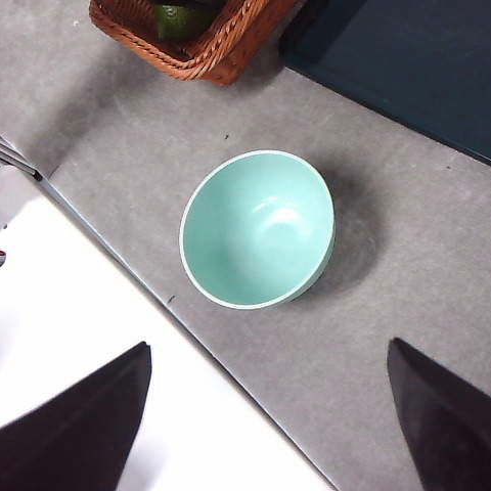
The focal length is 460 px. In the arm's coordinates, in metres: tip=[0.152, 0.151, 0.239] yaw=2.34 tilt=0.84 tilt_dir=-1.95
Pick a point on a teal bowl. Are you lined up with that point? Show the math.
Teal bowl: pixel (257, 222)
Where the gripper would land, going straight down: (400, 400)
Error right in the image ~ -0.101 m
Error up in the image ~ 0.140 m
Image right, in the arm's axes = (cos(yaw), sin(yaw)) = (cos(2.34), sin(2.34)) = (-0.696, 0.718)
Image up, in the arm's axes = (-sin(yaw), cos(yaw)) = (-0.718, -0.696)
Move = error right * image right + error up * image up = -0.101 * (-0.696, 0.718) + 0.140 * (-0.718, -0.696) = (-0.030, -0.170) m
New position = tip + move = (0.152, 0.151) + (-0.030, -0.170) = (0.122, -0.019) m
Length of the move = sqrt((-0.030)**2 + (-0.170)**2) = 0.173 m
Lined up (within 0.02 m)? 0.173 >= 0.02, so no
